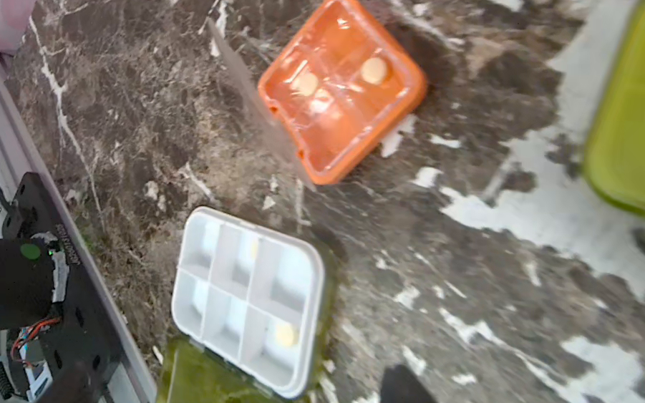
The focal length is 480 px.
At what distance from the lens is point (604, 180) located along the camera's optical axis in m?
0.170

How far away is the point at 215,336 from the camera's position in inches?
10.11

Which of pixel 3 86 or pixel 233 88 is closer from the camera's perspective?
pixel 233 88

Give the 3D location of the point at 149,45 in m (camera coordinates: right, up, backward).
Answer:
(-0.127, 0.107, -0.328)

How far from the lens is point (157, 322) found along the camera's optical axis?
0.309 meters

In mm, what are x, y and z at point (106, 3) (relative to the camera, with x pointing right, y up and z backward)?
(-182, 155, -363)

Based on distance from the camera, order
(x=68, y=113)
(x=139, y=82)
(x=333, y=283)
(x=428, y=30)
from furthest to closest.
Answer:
(x=68, y=113) → (x=139, y=82) → (x=333, y=283) → (x=428, y=30)

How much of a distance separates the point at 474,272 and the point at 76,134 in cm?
32.3

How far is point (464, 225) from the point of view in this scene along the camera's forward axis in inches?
8.34

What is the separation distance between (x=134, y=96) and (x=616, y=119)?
288 millimetres

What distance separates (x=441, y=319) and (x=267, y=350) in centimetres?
8.0

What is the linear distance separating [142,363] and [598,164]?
0.273 m

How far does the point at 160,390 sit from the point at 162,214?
0.097 m

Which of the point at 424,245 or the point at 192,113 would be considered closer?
the point at 424,245

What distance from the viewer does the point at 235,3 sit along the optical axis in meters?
0.283

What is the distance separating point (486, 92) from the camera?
0.680ft

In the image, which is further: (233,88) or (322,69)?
(233,88)

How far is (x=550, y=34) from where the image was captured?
195 mm

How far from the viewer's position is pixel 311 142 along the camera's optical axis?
0.231m

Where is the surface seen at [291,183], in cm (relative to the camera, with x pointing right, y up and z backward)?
(-1.8, 1.0, -25.7)

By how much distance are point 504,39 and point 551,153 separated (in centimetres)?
4.5

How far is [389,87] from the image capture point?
0.701 feet

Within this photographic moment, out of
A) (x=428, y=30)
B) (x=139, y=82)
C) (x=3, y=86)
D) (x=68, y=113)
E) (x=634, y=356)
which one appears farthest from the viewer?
(x=3, y=86)
